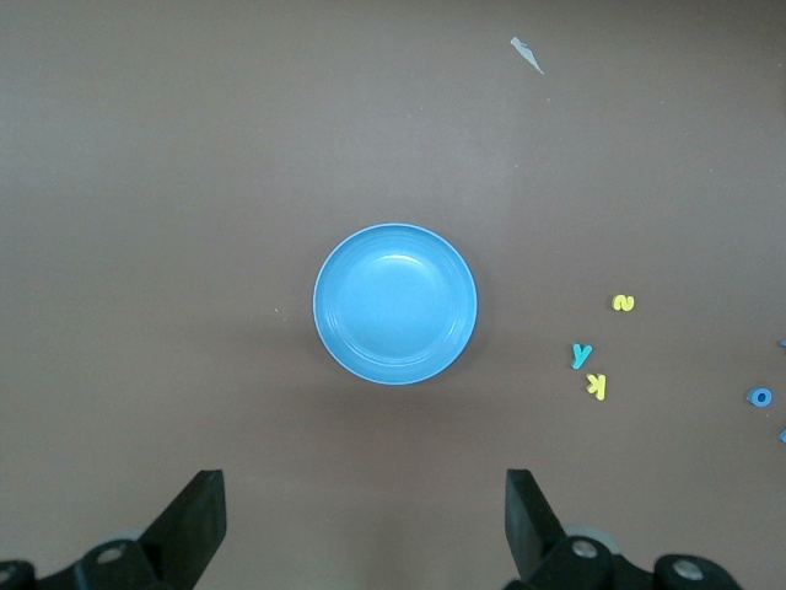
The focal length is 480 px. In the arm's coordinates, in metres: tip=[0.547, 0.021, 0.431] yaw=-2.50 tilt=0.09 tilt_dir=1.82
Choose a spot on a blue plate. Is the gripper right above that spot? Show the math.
Blue plate: pixel (394, 305)
Spot straight below the gripper: (400, 291)
Error right in the picture ≈ -0.007 m
Error up in the picture ≈ -0.018 m
Picture right, in the arm's axes = (cos(yaw), sin(yaw)) = (cos(-2.50), sin(-2.50)) = (-0.801, -0.598)
Picture up, in the arm's axes = (-sin(yaw), cos(yaw)) = (0.598, -0.801)
Move = error right × picture right + error up × picture up = -0.007 × (-0.801, -0.598) + (-0.018) × (0.598, -0.801) = (-0.005, 0.019) m
New position = tip + move = (0.547, 0.021) + (-0.005, 0.019) = (0.542, 0.040) m
Distance to move = √((-0.005)² + 0.019²) = 0.01965 m
Lined up (within 0.02 m)? 0.01965 < 0.02, so yes
